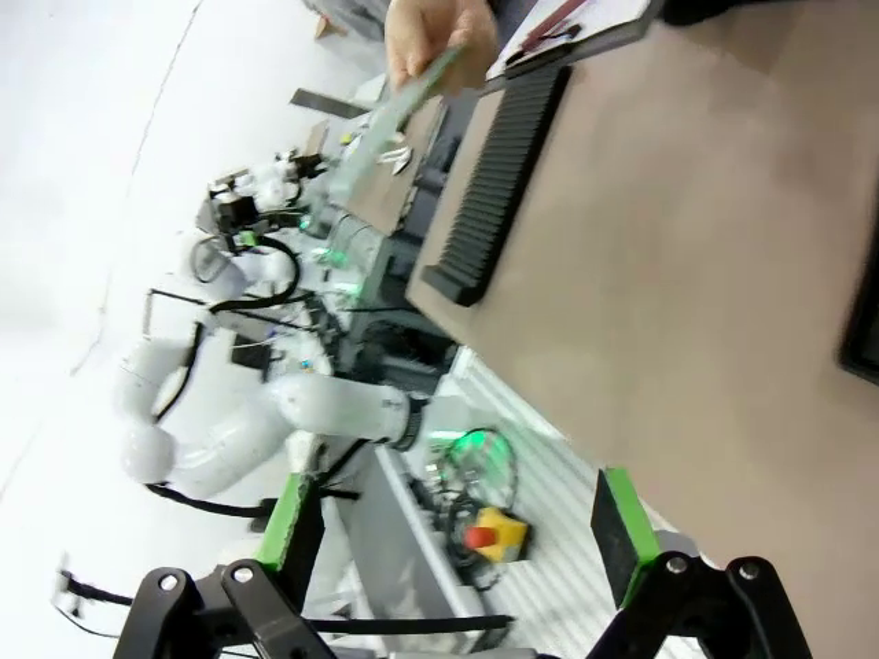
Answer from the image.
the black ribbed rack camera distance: 0.81 m.
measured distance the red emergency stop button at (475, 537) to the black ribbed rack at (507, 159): 0.64 m.
